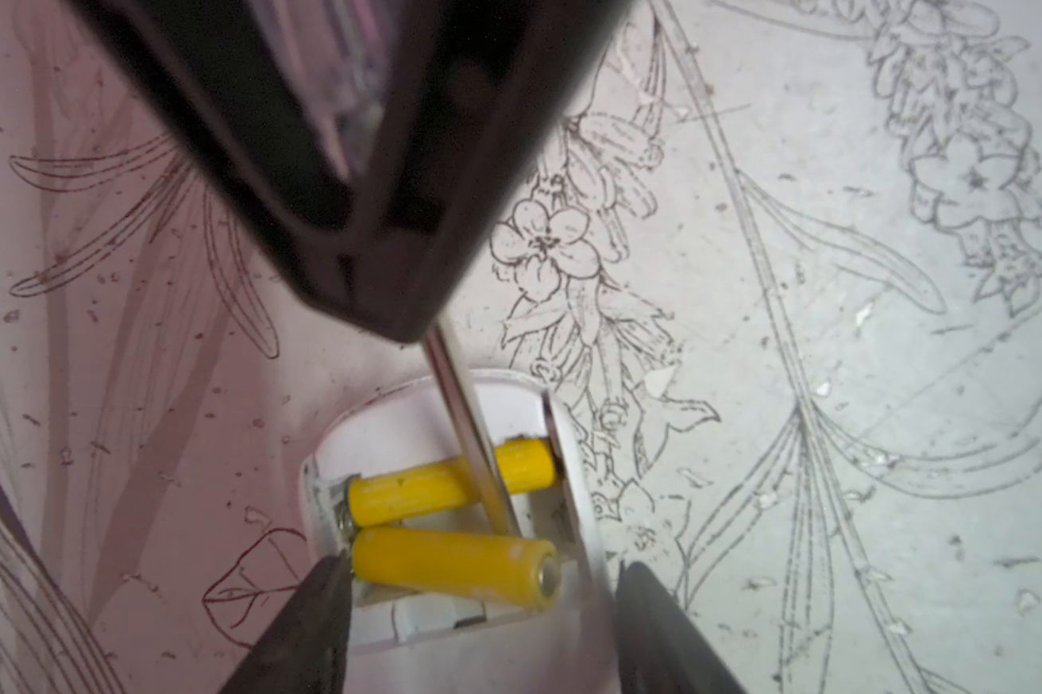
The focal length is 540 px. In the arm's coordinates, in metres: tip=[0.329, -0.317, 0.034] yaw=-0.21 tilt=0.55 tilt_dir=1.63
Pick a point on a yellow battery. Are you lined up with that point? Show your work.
Yellow battery: at (485, 568)
Spot straight below the gripper: (474, 597)
Gap right in the picture ≈ 0.002 m
Gap up in the picture ≈ 0.006 m
Picture right, in the arm's axes = (cos(yaw), sin(yaw)) = (cos(-0.21), sin(-0.21)) = (0.978, -0.208)
Picture up, in the arm's axes = (-sin(yaw), cos(yaw)) = (0.208, 0.978)
Move = gap right × picture right + gap up × picture up = 0.002 × (0.978, -0.208) + 0.006 × (0.208, 0.978) = (0.003, 0.005) m
New position = tip + move = (0.329, -0.317) + (0.003, 0.005) = (0.332, -0.312) m
Length of the move = √(0.003² + 0.005²) = 0.006 m
Lined up (within 0.02 m)? 0.006 < 0.02, so yes
